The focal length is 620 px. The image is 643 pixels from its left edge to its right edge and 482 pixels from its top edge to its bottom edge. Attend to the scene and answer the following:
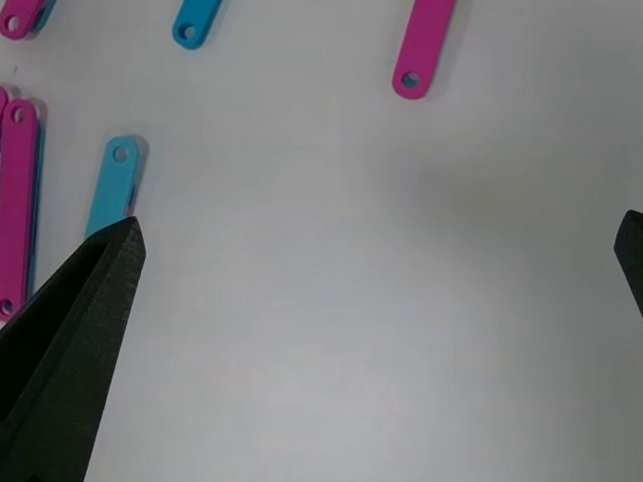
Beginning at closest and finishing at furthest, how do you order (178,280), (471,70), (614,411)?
(614,411), (471,70), (178,280)

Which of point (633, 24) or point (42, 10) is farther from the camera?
point (42, 10)

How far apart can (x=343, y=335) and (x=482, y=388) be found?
7.7 cm

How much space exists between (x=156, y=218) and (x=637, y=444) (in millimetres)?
281

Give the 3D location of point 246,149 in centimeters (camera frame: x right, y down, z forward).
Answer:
(-4.2, -5.1, 34.8)

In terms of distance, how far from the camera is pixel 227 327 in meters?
0.344

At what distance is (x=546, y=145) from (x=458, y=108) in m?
0.049

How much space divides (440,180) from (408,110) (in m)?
0.041

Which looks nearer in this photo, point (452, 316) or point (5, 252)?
point (452, 316)

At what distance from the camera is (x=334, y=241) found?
335 millimetres

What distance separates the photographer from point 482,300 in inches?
12.57

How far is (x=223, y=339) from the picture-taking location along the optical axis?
1.128 feet

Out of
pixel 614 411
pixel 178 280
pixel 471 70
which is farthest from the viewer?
pixel 178 280

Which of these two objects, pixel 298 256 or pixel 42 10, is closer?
pixel 298 256

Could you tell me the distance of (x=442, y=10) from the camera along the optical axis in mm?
321

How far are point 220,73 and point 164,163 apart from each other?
2.35 inches

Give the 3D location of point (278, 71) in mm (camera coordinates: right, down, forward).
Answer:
(-24, -93, 347)

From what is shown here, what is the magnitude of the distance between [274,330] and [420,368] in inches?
3.19

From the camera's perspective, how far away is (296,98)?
34.4cm

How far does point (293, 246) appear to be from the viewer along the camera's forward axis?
1.113 ft

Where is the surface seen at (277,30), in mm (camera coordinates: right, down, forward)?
(-24, -116, 348)

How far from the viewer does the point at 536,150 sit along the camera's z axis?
0.319 metres

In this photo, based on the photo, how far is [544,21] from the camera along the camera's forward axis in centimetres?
32.2
